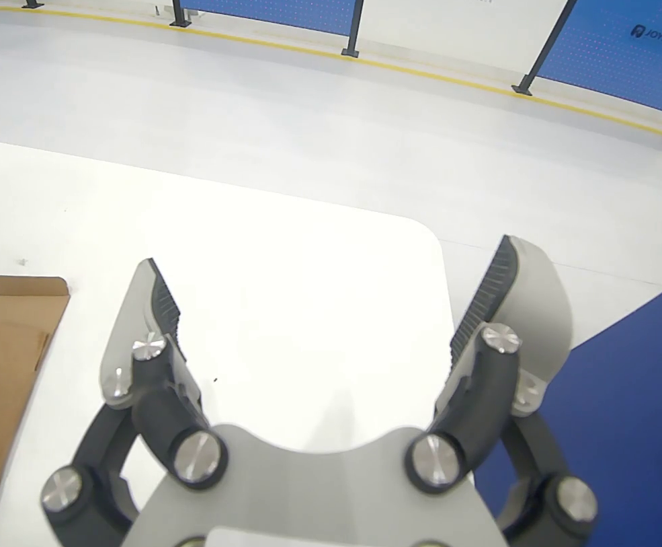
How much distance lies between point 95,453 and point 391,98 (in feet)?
8.12

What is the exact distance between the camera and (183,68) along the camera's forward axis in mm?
2008

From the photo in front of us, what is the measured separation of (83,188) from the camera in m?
0.38

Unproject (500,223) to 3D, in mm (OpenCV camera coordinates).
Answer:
(812, -244, 1543)

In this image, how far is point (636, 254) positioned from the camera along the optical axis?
5.147 feet

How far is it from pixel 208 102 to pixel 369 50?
1534mm

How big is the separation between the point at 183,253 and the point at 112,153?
1496mm

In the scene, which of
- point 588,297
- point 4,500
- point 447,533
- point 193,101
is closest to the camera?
point 447,533

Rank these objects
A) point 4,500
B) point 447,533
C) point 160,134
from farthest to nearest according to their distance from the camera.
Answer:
point 160,134 > point 4,500 > point 447,533

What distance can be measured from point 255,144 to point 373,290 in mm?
1495

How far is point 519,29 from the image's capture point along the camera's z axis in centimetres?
222.4

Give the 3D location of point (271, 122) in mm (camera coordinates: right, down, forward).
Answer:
(-326, -877, 1761)

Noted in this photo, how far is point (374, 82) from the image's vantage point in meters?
2.26

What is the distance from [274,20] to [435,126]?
1676 mm

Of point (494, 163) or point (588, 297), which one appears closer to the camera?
point (588, 297)

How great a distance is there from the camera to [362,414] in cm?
29.6

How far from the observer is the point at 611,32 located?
2.11 metres

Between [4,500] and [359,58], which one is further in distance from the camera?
[359,58]

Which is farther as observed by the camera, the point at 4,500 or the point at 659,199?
the point at 659,199

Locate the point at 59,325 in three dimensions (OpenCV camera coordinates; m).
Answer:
(-0.256, 0.051, 0.285)

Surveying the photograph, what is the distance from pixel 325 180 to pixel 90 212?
126.3 centimetres

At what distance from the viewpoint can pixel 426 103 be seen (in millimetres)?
2181

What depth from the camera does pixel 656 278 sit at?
149.8 cm
